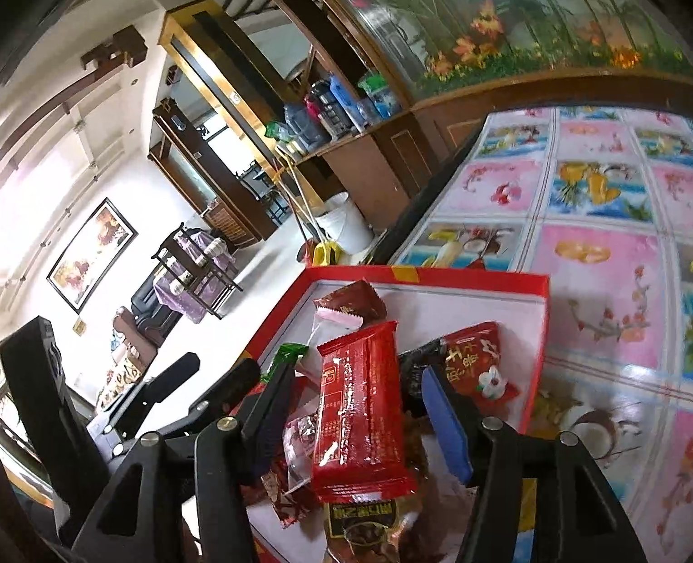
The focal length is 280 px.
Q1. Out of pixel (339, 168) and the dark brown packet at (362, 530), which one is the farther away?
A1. pixel (339, 168)

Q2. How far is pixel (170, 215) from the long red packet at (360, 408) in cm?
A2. ~505.4 centimetres

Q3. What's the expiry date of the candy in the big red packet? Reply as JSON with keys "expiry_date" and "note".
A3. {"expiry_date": null, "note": "can't tell from the photo"}

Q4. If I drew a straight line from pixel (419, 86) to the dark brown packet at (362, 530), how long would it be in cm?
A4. ~153.9 centimetres

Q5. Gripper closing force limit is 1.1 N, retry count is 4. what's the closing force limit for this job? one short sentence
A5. The closing force limit is 1.1 N.

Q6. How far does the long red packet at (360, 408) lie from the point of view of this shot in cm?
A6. ~13.4 centimetres

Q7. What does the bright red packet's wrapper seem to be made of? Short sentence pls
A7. It seems to be made of thin, shiny plastic film.

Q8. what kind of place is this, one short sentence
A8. It looks like a room inside a home.

